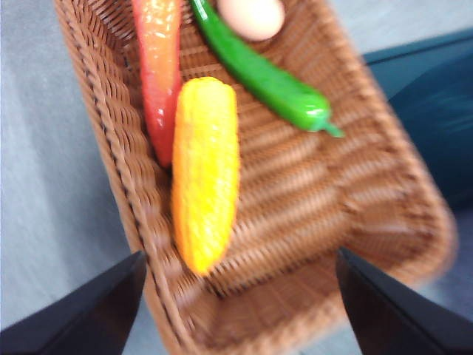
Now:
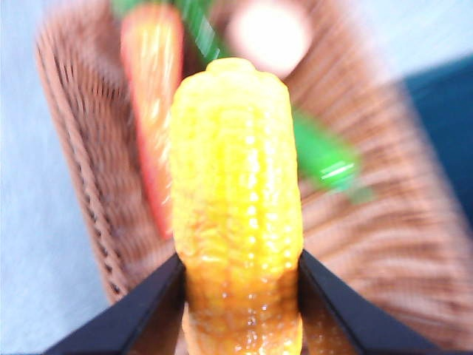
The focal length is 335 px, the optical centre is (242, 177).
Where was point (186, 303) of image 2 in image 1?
moved
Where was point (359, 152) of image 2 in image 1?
[332, 100]
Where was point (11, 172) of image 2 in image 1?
[9, 112]
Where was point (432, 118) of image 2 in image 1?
[388, 88]
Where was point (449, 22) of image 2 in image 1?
[400, 16]
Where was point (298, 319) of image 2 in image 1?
moved
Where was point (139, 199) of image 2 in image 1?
[140, 131]
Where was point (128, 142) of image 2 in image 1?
[130, 85]
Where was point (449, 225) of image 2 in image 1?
[405, 151]
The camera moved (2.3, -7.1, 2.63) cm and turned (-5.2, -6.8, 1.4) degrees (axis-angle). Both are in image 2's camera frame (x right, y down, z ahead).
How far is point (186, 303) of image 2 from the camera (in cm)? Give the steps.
Same point in image 1: it moved, so can't triangulate
Estimated depth ≈ 11.0 cm
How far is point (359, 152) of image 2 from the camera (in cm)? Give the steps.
Same point in image 1: (332, 100)
Lens distortion: small
Corrected for the turn = (332, 100) rotated by (5.2, 6.8, -1.4) degrees = (377, 60)
Parallax in y = 60 - 152 = -92 px
Pixels from centre = 60 - 177 = -117 px
Depth = (focal length × move down - pixels from centre × move ahead) / parallax = (335 × (-7.1) - (-117) × 2.63) / (-92) = (-2378.5 - (-307.71)) / (-92) = -2070.79 / (-92) = 22.5 cm
